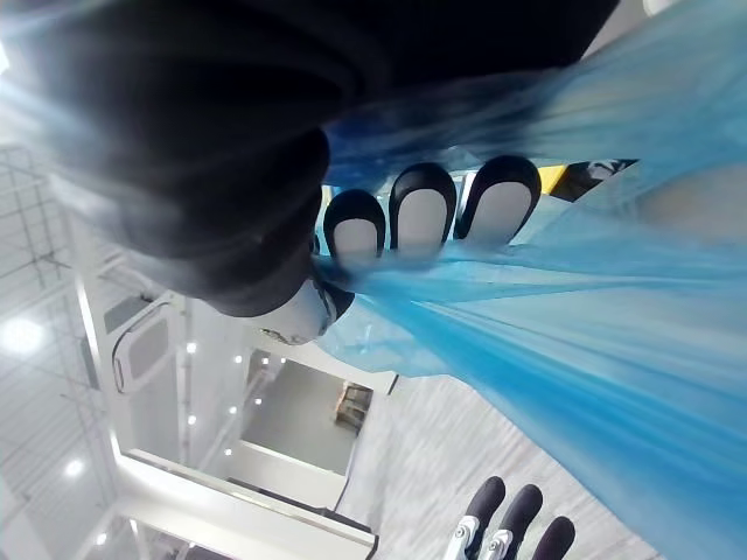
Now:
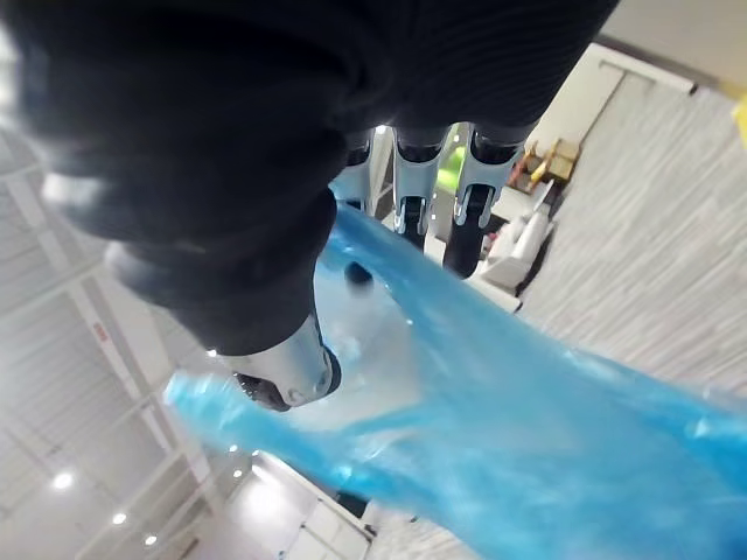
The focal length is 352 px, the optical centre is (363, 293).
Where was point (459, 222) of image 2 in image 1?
moved
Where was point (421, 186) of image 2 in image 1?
moved
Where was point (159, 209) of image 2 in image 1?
on the gripper
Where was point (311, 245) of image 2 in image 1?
on the gripper
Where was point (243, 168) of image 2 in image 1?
on the gripper
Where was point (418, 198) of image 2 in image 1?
moved
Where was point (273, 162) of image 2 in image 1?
on the gripper
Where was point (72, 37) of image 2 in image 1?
on the gripper
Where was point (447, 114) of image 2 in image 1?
on the gripper
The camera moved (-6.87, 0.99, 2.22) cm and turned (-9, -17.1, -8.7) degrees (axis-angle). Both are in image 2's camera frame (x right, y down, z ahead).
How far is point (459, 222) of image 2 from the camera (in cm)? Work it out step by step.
Same point in image 1: it moved, so can't triangulate
Estimated depth ~ 17.3 cm
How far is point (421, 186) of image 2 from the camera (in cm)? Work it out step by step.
Same point in image 1: it moved, so can't triangulate
Estimated depth ~ 15.1 cm
